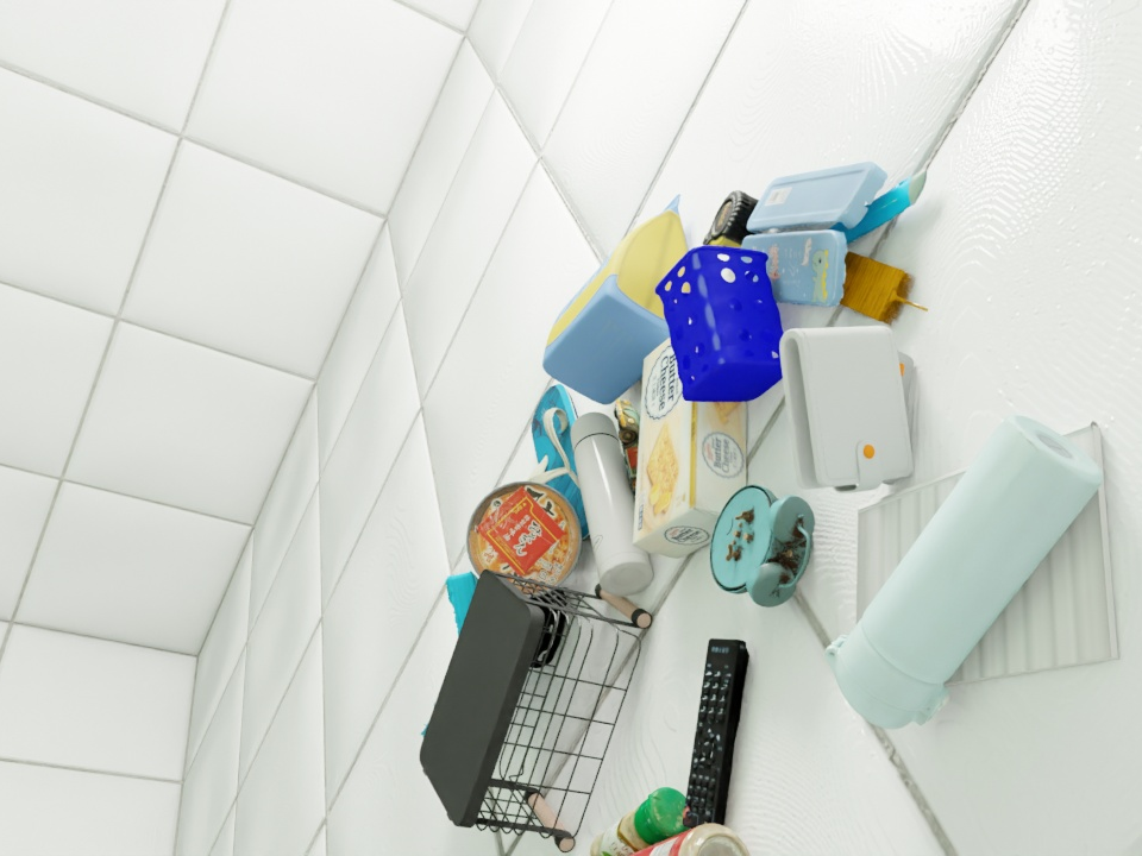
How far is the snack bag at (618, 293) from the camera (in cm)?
121.4
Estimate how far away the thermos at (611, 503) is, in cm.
112.8
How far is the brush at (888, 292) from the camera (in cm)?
86.2
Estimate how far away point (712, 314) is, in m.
0.926
